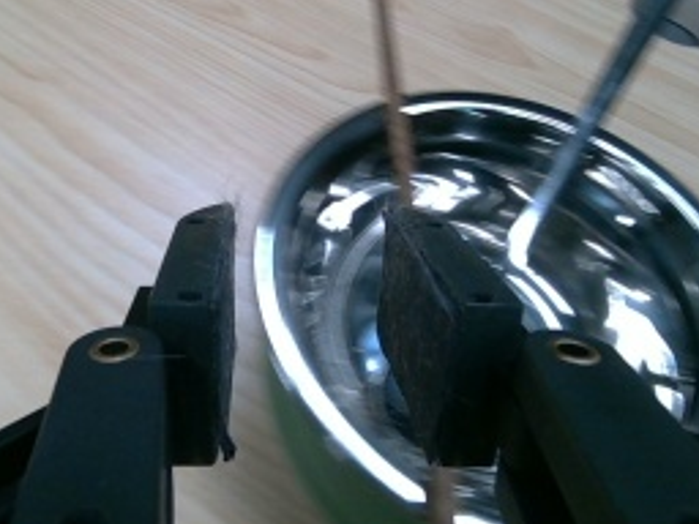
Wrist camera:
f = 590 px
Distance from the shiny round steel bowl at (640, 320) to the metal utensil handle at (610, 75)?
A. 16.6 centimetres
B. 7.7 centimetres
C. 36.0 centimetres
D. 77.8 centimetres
B

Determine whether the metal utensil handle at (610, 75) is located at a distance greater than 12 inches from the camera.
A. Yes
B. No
B

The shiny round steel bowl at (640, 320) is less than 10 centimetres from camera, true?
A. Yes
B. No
B

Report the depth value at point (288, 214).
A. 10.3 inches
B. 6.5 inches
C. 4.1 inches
B

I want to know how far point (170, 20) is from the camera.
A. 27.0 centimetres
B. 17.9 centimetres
A

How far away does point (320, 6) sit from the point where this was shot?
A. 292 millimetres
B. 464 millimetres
A

